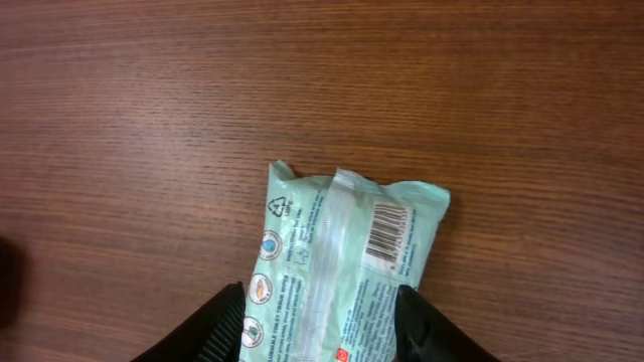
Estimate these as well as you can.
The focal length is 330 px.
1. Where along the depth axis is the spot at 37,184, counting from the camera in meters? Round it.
0.20 meters
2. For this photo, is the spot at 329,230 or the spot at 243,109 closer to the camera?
The spot at 329,230
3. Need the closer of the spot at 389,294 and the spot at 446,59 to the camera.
The spot at 389,294
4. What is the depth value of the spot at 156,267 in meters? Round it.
0.18 meters
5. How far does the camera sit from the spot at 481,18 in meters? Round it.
0.16 meters
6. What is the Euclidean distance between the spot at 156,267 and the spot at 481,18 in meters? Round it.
0.22 meters
